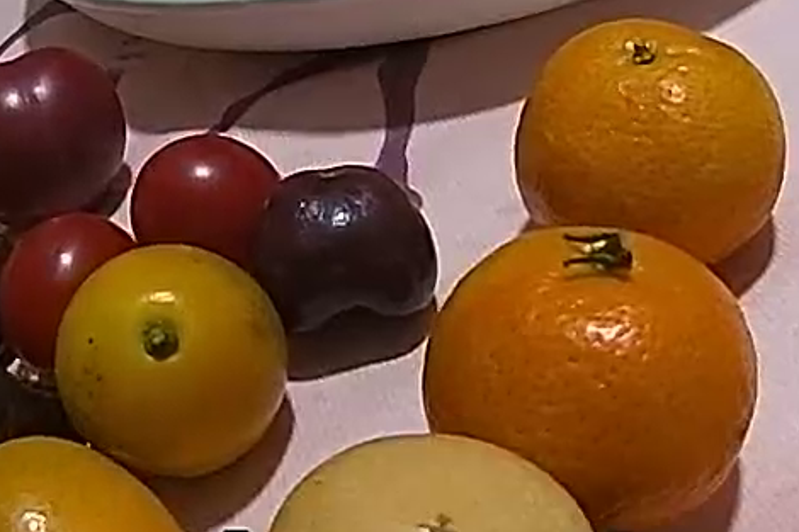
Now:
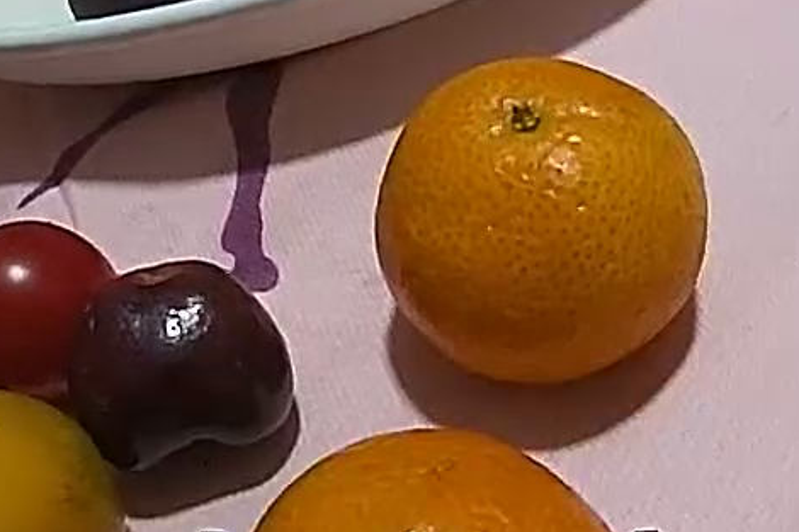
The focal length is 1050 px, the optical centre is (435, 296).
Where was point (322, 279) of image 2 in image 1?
[461, 207]
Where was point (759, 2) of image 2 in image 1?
out of view
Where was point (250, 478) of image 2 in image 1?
[399, 345]
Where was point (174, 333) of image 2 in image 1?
[343, 216]
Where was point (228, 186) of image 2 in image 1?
[377, 137]
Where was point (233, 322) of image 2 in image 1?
[394, 211]
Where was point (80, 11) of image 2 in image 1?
out of view
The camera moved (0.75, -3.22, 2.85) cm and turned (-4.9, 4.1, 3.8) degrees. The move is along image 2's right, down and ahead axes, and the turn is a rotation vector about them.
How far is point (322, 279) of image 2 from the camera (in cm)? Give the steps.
Match in image 1: (461, 207)
Lens distortion: small
Corrected for the turn = (461, 207) rotated by (4.9, -4.1, -3.8) degrees = (377, 117)
Shift in y = 117 - 279 = -162 px
Pixels from centre = 117 - 296 = -179 px
Depth = (focal length * move down - pixels from centre * move ahead) / shift = (1050 * (-3.22) - (-179) * 2.85) / (-162) = (-3381 - (-510.15)) / (-162) = -2870.85 / (-162) = 17.7 cm
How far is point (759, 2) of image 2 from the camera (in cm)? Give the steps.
Match in image 1: out of view, so can't triangulate
Depth ≈ 20.5 cm
